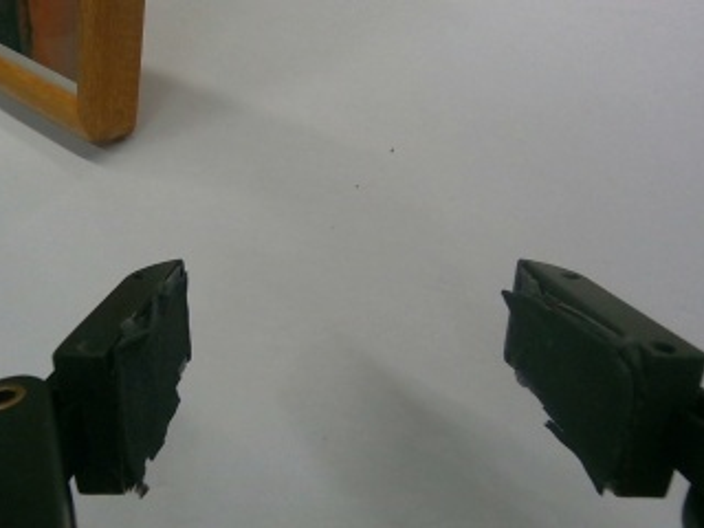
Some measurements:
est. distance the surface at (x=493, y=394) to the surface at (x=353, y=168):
10 centimetres
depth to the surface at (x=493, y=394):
14 centimetres
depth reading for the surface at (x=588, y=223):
18 centimetres
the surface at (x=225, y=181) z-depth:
18 centimetres
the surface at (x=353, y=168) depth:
19 centimetres
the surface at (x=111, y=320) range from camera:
7 centimetres
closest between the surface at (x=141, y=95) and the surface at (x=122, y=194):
the surface at (x=122, y=194)
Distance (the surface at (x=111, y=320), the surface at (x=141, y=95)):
18 centimetres
